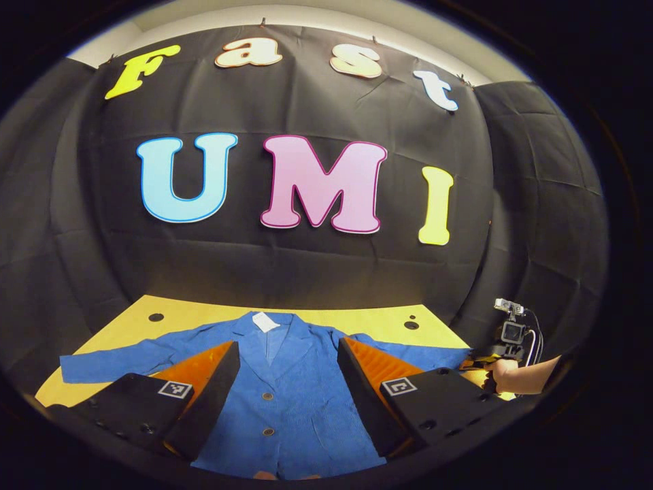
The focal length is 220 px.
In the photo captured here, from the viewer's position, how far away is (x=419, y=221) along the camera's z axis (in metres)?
0.668

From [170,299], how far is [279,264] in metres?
0.426

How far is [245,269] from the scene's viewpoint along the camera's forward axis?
0.644 m

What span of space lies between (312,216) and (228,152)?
329mm

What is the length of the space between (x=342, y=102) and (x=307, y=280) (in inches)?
25.48

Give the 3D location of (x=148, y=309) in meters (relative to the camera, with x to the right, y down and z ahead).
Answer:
(-0.559, 0.237, 0.494)

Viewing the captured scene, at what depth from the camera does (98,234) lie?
1.463ft

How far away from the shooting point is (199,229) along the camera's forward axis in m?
0.572

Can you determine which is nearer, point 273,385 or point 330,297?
point 273,385

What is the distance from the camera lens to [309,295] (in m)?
0.683

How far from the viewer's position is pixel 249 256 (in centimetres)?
63.7

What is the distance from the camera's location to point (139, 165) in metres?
0.453

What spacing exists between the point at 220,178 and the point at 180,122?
272mm

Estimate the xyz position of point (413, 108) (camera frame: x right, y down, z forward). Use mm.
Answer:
(320, -506, 546)

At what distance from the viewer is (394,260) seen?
688 millimetres

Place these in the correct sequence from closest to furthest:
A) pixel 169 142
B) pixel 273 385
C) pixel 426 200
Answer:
pixel 273 385, pixel 169 142, pixel 426 200

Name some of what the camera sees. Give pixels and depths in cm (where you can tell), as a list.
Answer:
- forearm (530, 375)
- yellow table (353, 316): 66.4 cm
- blue button-front jacket (286, 402): 28.2 cm

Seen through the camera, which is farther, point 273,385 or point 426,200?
point 426,200
